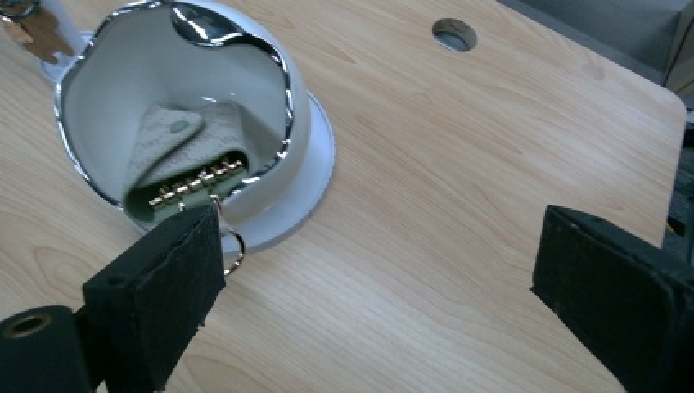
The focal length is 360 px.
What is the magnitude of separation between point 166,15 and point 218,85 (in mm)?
57

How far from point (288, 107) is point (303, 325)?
0.142m

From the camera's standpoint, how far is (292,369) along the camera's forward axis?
224 mm

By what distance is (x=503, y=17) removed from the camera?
0.395 meters

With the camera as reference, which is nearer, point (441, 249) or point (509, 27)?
point (441, 249)

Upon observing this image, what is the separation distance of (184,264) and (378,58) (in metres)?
0.315

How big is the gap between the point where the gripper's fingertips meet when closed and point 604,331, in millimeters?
63

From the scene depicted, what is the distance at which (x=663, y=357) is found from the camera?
61 millimetres

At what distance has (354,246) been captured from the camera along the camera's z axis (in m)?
0.263

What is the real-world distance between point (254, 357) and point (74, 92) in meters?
0.186

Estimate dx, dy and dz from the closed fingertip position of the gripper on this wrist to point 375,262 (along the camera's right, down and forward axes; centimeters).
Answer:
(1.3, 4.0, 14.8)

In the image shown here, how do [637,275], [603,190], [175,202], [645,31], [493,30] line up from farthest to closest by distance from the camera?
[645,31] → [493,30] → [603,190] → [175,202] → [637,275]

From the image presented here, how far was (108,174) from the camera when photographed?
0.203m

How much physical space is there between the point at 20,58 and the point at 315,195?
27.6 centimetres

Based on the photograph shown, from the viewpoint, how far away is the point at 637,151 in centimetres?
33.9

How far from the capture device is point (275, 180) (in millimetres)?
190

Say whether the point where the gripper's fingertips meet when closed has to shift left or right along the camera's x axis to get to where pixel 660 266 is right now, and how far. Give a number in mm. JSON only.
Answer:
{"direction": "right", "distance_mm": 47}

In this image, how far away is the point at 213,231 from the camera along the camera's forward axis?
0.088 m

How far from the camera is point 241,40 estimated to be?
0.178 meters

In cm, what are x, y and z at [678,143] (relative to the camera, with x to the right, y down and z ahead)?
(33.1, -5.4, 35.1)

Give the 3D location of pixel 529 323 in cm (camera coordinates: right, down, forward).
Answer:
(13.4, 9.2, 25.7)

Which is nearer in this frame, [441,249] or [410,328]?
[410,328]

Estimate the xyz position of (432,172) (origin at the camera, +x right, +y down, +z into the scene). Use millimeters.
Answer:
(73, -21, 298)

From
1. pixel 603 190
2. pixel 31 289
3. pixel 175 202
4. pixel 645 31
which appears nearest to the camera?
pixel 175 202

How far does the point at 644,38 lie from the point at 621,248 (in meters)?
1.658

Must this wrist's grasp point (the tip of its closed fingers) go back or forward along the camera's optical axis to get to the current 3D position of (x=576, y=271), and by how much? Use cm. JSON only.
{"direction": "back", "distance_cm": 3.3}

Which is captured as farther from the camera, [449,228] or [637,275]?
[449,228]
